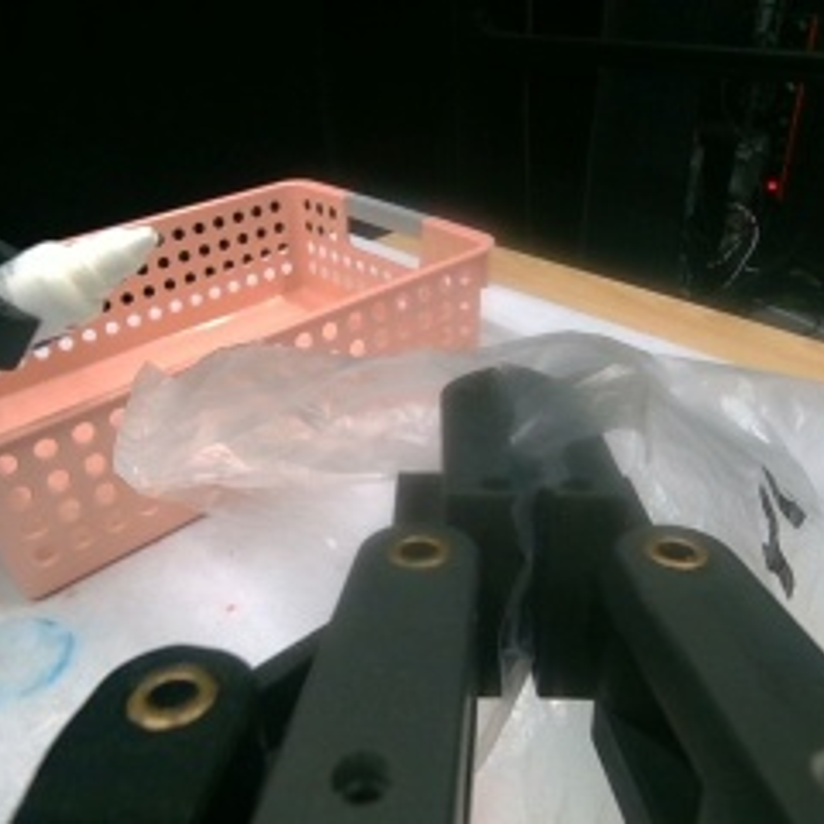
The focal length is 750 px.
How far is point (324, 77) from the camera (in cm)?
133.0
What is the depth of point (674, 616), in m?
0.06
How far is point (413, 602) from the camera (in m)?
0.07
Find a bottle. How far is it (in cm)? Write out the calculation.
Pixel: (73, 266)
Edges: (19, 305), (157, 236)
Size in the image = sqrt((157 - 19)^2 + (305 - 236)^2) = 154 px
Physical size: about 5.2 cm
Distance from the camera = focal length * physical size / size in the image = 750 * 5.2 / 154 = 25.3 cm
